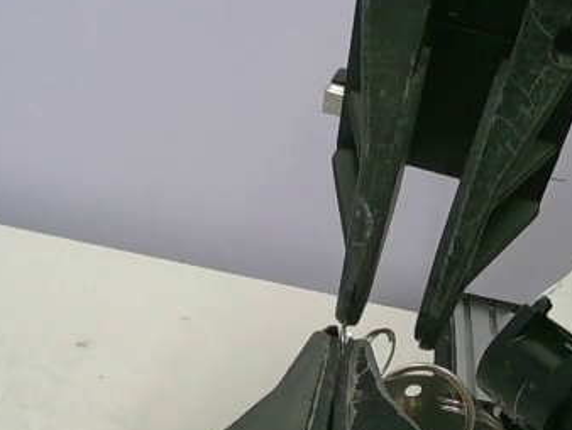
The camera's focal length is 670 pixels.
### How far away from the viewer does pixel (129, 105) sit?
Somewhere near 30.6 inches.

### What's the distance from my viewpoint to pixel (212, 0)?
Estimated at 28.2 inches.

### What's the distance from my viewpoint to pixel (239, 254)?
Depth: 32.0 inches.

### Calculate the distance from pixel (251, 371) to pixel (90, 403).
My estimate is 5.5 inches.

